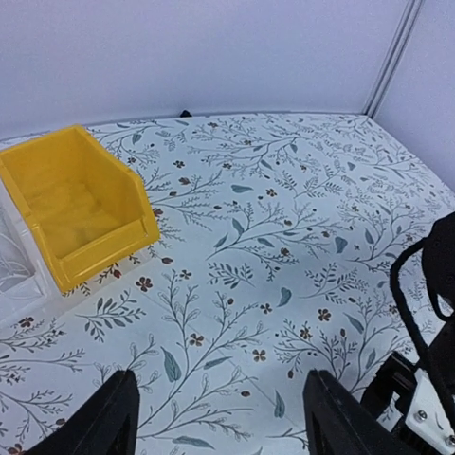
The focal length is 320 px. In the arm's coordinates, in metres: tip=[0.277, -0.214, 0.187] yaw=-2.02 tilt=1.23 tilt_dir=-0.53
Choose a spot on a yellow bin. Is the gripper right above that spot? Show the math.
Yellow bin: at (83, 206)
Going straight down, the gripper lands at: (173, 441)
Error right in the image ~ -0.133 m
Error up in the image ~ 0.248 m
Image right, in the arm's axes = (cos(yaw), sin(yaw)) = (cos(-2.02), sin(-2.02)) = (-0.434, -0.901)
Image up, in the arm's axes = (-sin(yaw), cos(yaw)) = (0.901, -0.434)
Move = error right * image right + error up * image up = -0.133 * (-0.434, -0.901) + 0.248 * (0.901, -0.434) = (0.281, 0.012) m
Target = tip + move = (0.277, -0.214) + (0.281, 0.012) = (0.558, -0.202) m
Distance to move = sqrt(0.281**2 + 0.012**2) = 0.281 m
Lined up (within 0.02 m)? 0.281 >= 0.02, so no
